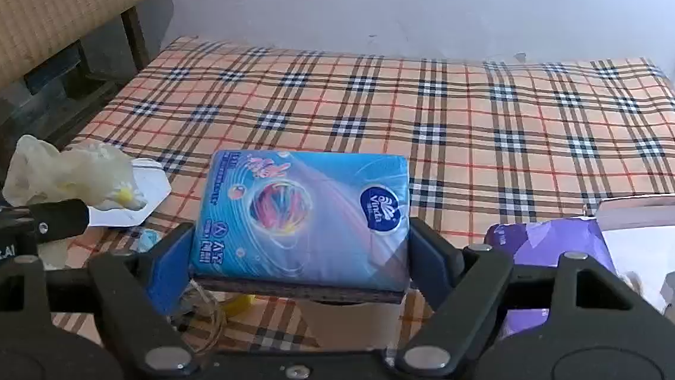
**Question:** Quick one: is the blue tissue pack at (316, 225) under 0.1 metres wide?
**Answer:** yes

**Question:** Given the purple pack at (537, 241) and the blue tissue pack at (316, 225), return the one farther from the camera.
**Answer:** the purple pack

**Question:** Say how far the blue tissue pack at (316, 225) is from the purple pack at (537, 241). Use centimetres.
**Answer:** 22.9 centimetres

